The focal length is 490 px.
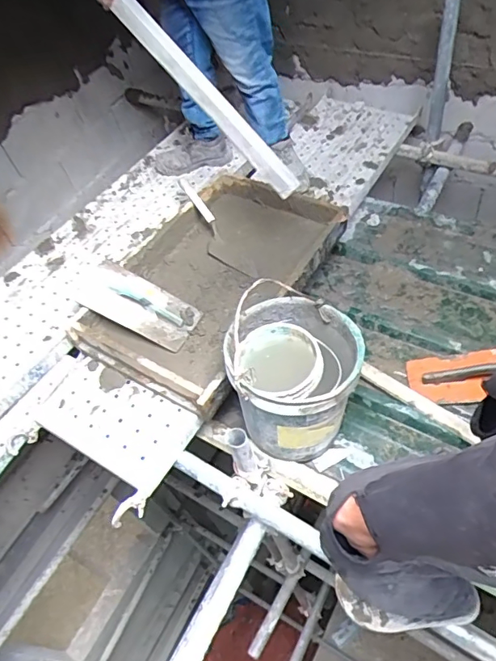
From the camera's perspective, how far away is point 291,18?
82.54 inches

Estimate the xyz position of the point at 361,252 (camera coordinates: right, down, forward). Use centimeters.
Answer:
(39.5, -27.1, 170.4)

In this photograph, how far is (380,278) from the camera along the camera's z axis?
1629 millimetres

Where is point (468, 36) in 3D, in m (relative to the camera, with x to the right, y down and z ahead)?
(0.807, -1.077, 1.796)

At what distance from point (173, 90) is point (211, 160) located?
0.817 m

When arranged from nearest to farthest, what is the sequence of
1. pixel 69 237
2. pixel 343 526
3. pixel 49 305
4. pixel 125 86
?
1. pixel 343 526
2. pixel 49 305
3. pixel 69 237
4. pixel 125 86

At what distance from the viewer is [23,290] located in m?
1.661

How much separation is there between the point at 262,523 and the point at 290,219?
3.166ft

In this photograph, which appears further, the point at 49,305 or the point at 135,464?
the point at 49,305

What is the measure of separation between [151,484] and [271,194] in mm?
1051

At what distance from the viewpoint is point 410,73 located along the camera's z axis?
208.4cm

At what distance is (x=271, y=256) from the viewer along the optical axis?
155.4cm

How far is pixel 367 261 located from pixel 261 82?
68.3 centimetres

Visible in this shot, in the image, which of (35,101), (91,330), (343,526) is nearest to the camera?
(343,526)

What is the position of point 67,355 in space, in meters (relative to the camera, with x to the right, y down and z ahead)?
(-0.543, 0.077, 1.474)

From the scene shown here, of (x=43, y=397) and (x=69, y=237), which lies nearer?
(x=43, y=397)

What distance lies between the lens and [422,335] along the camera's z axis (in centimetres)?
146.0

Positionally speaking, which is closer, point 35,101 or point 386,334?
point 386,334

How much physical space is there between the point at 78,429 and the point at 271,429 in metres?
0.525

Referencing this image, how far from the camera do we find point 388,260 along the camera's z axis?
166.0 cm

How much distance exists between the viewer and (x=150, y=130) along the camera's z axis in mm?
2690

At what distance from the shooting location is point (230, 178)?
69.07 inches

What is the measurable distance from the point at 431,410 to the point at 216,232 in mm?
878
